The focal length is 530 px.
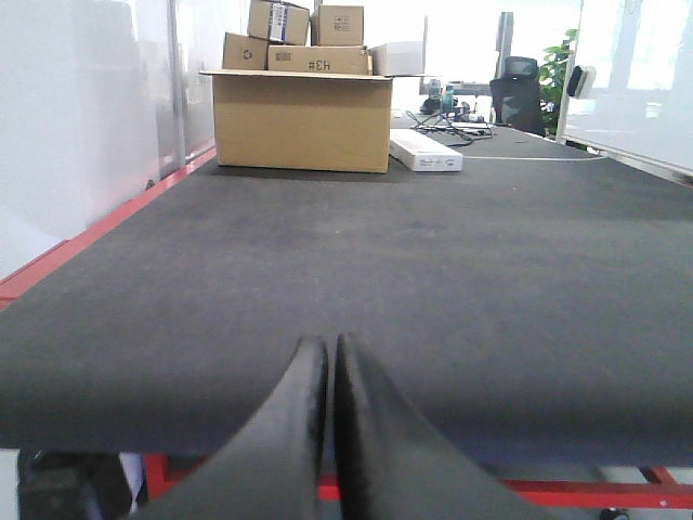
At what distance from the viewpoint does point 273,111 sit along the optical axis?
1.049 metres

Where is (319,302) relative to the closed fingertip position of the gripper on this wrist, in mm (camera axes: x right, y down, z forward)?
(-18, 43, 473)

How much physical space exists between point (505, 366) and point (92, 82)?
893 mm

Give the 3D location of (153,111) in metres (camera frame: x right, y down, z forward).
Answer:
(-0.457, -0.314, 1.342)

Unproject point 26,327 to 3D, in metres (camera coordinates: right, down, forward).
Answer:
(-0.321, 0.094, 0.558)

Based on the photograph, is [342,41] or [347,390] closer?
[347,390]

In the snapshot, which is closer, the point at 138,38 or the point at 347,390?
the point at 347,390

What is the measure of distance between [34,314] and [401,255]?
0.453 m

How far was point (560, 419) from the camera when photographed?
0.489 meters

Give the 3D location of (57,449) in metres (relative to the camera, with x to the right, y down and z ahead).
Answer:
(-0.250, 0.191, 0.485)

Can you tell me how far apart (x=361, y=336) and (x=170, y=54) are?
1.209 m

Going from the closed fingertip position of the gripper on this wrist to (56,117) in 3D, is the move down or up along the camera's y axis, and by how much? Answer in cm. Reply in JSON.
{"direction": "up", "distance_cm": 22.2}

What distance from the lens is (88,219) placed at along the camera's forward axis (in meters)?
0.994

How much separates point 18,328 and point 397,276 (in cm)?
42.3

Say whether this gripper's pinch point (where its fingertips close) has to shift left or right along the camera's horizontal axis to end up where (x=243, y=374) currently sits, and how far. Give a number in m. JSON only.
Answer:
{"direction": "left", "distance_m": 0.083}

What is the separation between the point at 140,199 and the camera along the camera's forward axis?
1.175 meters

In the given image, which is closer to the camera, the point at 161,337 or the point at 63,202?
the point at 161,337

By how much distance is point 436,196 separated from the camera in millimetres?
968

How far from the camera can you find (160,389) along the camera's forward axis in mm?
455

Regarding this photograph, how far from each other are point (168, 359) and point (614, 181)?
942 mm

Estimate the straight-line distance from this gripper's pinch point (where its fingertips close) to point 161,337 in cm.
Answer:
41.3

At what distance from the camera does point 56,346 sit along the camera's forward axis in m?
0.523

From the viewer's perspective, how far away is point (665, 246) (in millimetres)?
916

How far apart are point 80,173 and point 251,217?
0.349 m

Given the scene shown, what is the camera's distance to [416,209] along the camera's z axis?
0.924 meters

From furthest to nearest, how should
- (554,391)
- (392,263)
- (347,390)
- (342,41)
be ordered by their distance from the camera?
(342,41)
(392,263)
(554,391)
(347,390)

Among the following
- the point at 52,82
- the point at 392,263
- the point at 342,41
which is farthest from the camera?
the point at 342,41
